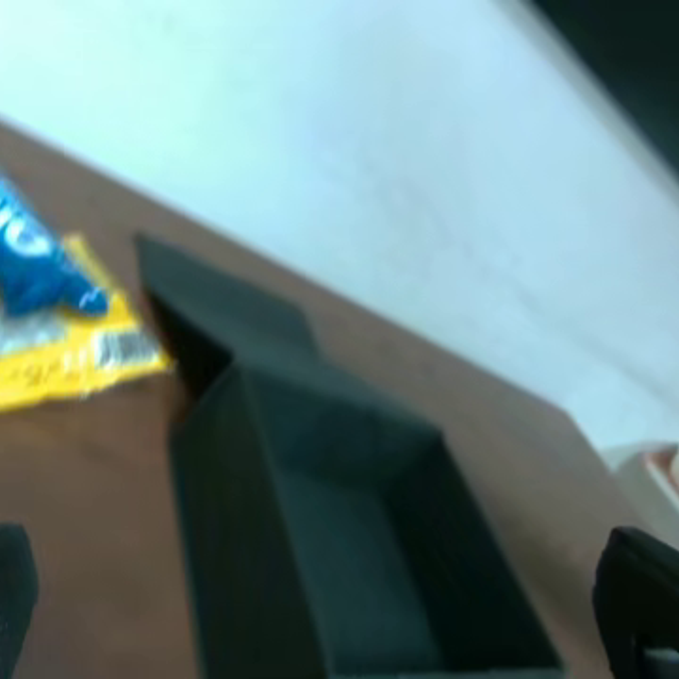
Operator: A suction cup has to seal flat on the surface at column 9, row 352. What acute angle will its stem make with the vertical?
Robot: roughly 27°
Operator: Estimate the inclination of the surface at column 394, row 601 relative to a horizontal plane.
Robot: roughly 1°
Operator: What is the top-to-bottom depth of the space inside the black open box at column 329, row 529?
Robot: roughly 8 cm
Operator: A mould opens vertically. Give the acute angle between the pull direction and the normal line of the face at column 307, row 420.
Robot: roughly 88°
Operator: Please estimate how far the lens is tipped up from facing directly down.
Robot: roughly 68°
